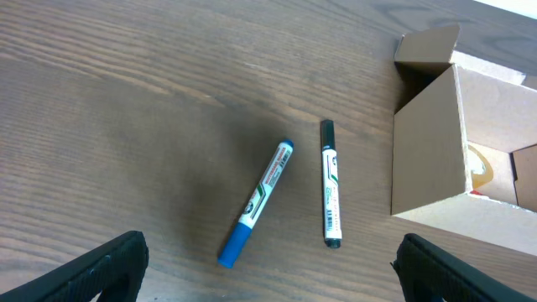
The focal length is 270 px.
How far forward is the blue marker @ x=239, y=236, measured from the fingertips along where the gripper points?
A: 11.7 centimeters
B: 24.5 centimeters
Answer:
A
Camera view: the blue marker @ x=239, y=236 left or right of the gripper?
A: left
B: right
Answer:
A
